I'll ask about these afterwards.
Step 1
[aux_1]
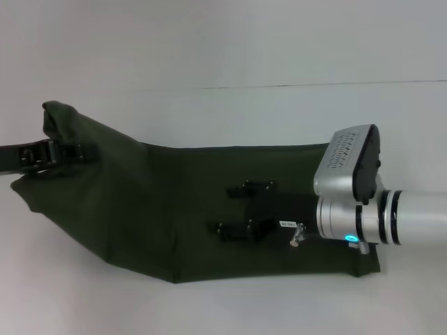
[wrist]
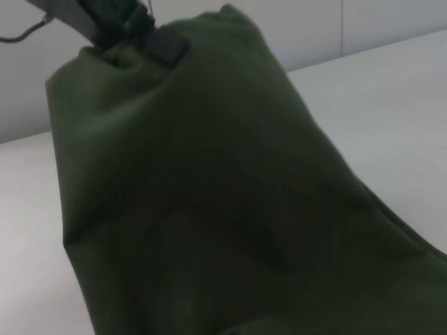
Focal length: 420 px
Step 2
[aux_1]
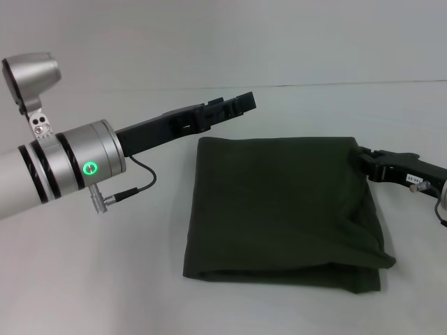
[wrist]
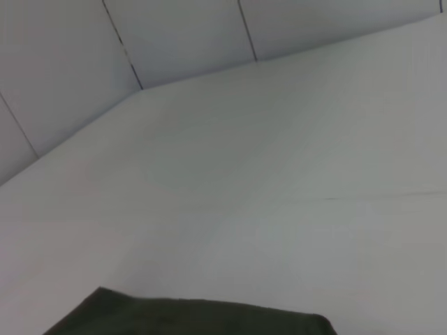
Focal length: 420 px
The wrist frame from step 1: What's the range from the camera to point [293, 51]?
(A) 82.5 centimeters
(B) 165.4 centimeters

(A)

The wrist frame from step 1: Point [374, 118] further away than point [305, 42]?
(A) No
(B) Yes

(A)

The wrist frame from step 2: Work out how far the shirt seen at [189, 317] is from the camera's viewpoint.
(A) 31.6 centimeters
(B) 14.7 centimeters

(A)

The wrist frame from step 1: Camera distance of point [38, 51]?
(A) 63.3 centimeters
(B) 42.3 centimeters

(A)

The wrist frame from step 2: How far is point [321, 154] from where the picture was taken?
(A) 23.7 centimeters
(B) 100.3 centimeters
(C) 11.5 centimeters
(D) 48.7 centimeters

(D)

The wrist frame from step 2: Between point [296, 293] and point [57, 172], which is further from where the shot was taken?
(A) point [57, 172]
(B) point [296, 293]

(A)

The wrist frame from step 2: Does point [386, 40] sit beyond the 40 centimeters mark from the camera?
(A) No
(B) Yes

(B)

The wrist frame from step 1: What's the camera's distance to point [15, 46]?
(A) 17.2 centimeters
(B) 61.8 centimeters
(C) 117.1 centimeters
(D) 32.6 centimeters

(B)

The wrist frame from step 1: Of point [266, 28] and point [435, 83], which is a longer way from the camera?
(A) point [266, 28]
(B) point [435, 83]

(A)

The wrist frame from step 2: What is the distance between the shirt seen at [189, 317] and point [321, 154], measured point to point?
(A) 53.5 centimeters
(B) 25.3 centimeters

(B)

